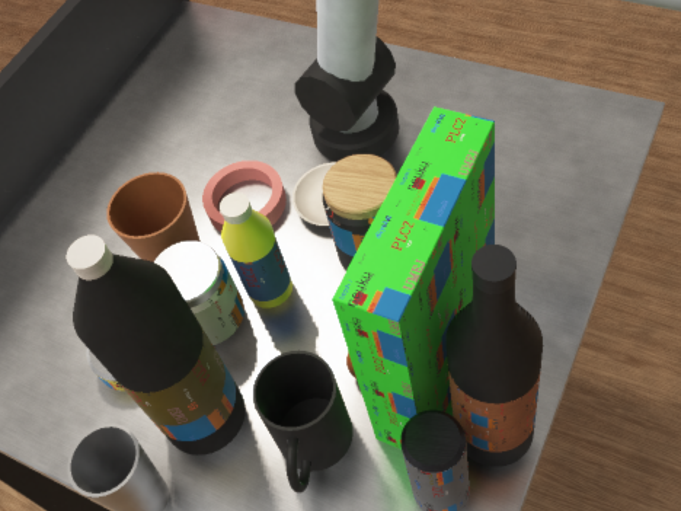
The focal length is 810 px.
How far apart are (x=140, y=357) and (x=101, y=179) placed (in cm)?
47.6

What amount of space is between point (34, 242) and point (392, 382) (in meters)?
0.573

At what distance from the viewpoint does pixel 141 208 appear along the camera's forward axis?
0.932m

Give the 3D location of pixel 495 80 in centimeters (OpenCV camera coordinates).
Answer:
(20.3, -22.9, 105.5)

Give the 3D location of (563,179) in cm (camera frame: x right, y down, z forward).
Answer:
(26.2, -8.9, 95.2)

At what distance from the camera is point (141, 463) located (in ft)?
2.390

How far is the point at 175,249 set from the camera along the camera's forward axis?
85.9cm

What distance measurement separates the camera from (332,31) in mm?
851

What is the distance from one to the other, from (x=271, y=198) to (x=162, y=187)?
5.21 inches

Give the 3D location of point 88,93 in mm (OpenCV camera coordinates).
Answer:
(-354, -226, 1123)

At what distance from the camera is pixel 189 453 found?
832mm

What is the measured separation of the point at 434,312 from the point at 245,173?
1.434ft

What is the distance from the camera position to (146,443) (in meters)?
0.849

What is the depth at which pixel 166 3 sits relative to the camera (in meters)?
1.216

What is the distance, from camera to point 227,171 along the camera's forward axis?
1.008 m

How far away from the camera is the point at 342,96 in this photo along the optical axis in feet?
2.989
